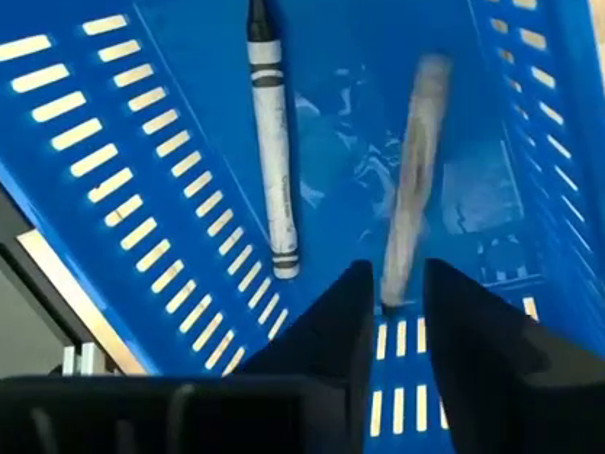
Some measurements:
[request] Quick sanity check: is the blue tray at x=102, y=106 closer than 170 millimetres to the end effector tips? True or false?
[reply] True.
